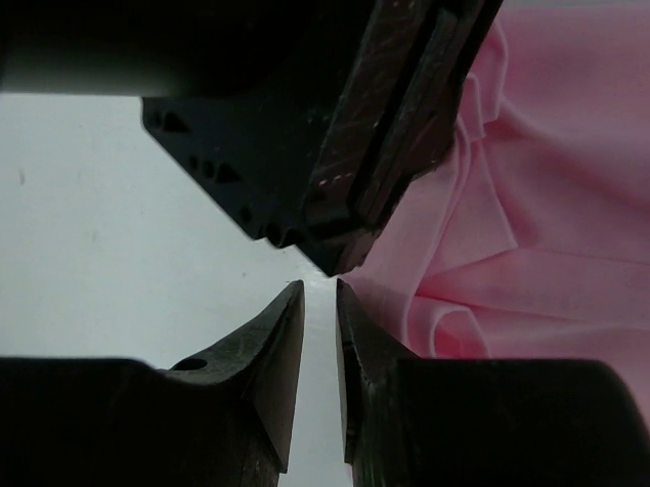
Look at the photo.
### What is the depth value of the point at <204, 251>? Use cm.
About 22.4 cm.

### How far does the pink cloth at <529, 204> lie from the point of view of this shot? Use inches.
Approximately 5.8 in.

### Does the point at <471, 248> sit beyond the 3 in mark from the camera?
Yes

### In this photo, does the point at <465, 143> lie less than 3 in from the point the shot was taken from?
No

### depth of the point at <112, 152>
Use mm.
Close to 239 mm.

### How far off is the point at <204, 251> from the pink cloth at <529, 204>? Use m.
They're about 0.163 m apart.

